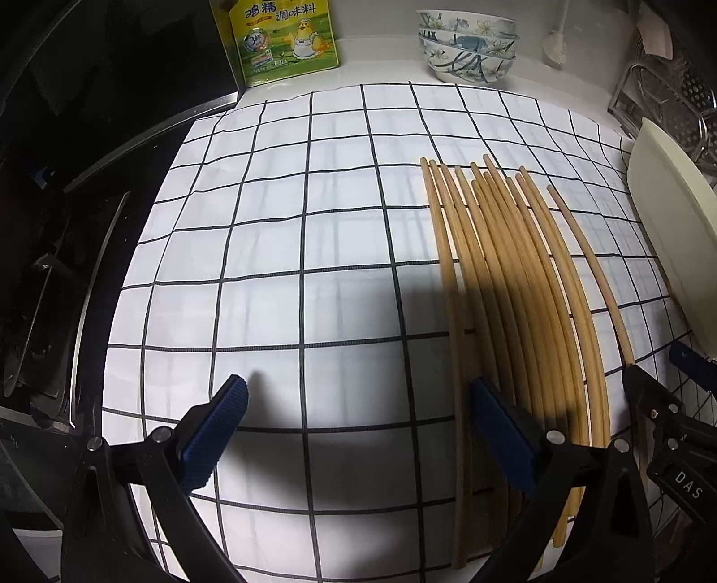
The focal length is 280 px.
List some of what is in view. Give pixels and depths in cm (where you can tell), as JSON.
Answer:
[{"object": "dark stove", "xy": [67, 224]}, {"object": "white checked cloth", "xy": [291, 251], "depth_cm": 14.7}]

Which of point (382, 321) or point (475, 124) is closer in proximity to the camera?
point (382, 321)

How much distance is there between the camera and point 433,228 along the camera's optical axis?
5.85 inches

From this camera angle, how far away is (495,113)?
0.636ft

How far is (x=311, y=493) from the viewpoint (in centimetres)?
9.8

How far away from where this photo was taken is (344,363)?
0.399 feet

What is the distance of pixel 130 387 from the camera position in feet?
0.37

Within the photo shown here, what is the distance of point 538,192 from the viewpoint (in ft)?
0.51

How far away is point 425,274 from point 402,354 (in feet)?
0.14

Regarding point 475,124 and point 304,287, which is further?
point 475,124

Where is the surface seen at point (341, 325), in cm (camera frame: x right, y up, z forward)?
(-0.8, -1.1, 12.9)

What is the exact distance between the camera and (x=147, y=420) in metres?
0.11

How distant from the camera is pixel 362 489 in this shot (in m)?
0.10

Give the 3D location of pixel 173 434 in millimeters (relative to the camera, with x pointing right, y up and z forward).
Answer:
(-56, -40, 62)

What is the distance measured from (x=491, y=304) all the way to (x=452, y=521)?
10.8cm

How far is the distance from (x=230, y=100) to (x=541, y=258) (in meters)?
0.37

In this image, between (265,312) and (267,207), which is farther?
(267,207)

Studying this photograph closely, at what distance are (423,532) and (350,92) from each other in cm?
31.9
